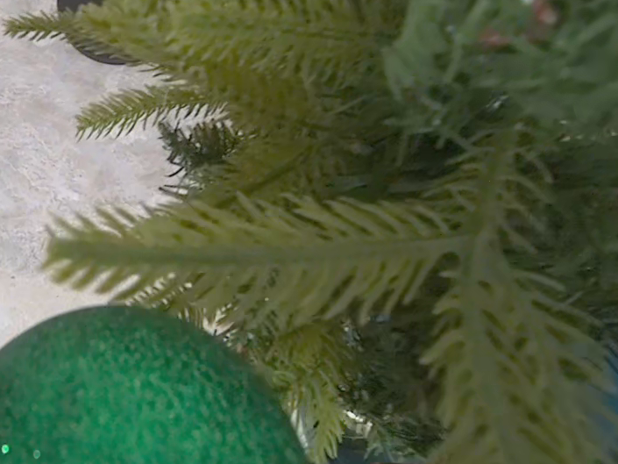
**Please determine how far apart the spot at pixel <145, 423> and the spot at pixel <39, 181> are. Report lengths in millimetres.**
Roughly 433 millimetres.

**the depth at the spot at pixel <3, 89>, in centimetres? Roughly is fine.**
46 centimetres.

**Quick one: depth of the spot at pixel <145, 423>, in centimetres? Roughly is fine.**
That's 7 centimetres.

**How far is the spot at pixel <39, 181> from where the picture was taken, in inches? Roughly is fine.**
Approximately 18 inches.

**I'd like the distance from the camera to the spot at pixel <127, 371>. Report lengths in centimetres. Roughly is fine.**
8 centimetres from the camera.

